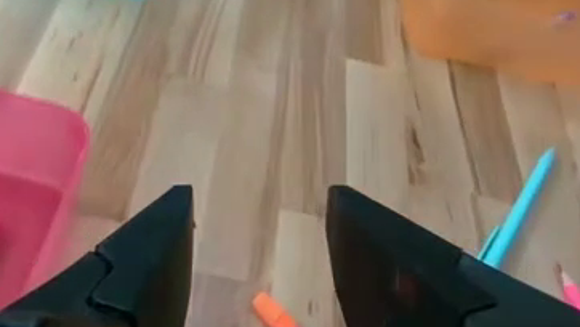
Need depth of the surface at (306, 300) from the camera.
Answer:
About 30.0 centimeters.
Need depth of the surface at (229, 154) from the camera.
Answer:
About 33.4 centimeters.
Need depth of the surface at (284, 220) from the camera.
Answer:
About 32.1 centimeters.
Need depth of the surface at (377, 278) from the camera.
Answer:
About 8.6 centimeters.
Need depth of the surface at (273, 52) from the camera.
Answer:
About 39.2 centimeters.
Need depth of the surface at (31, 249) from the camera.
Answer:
About 26.5 centimeters.
